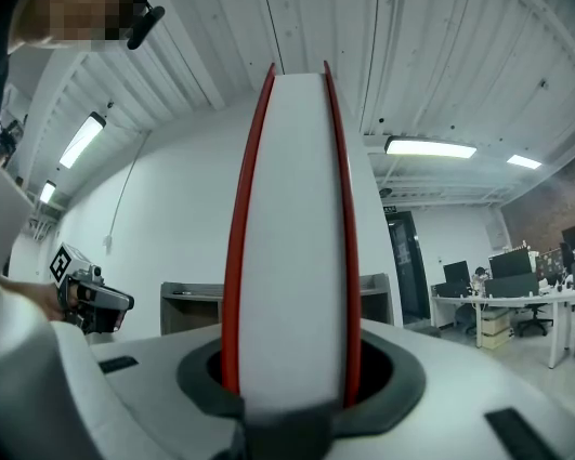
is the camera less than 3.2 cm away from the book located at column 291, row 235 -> no
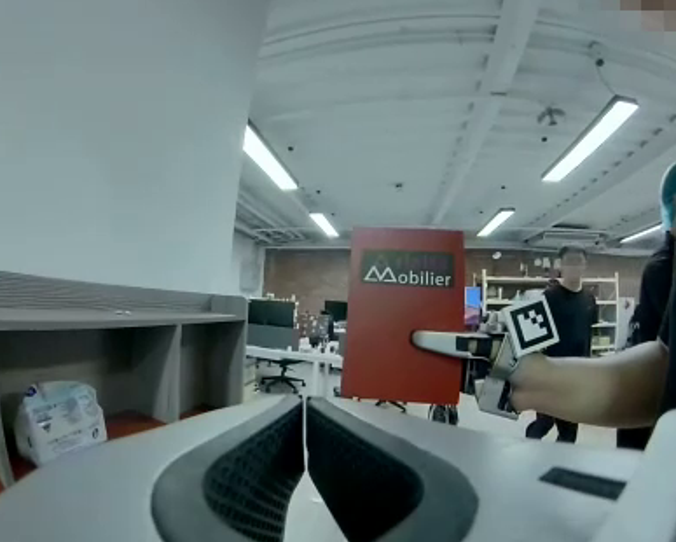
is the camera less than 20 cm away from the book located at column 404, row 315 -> no
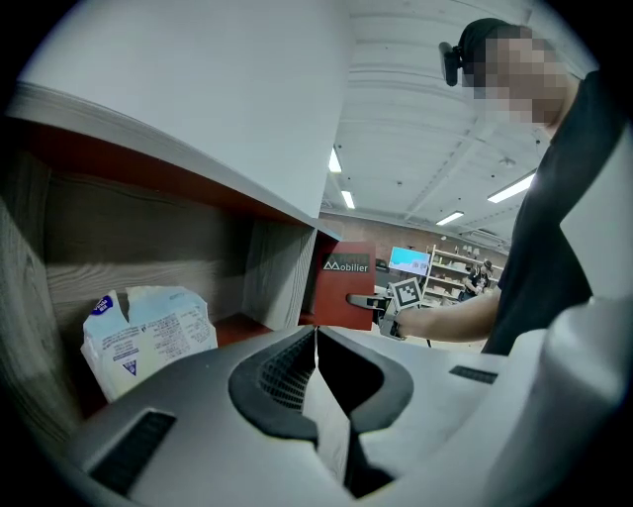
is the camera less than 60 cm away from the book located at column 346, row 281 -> yes
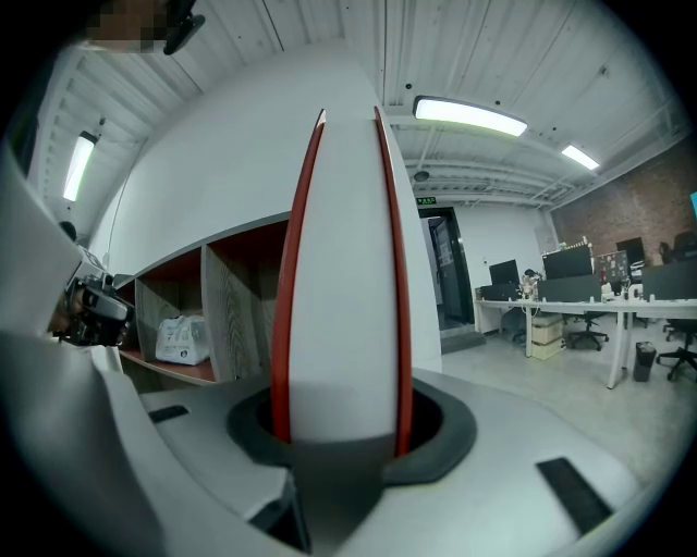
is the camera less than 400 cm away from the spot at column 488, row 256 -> yes
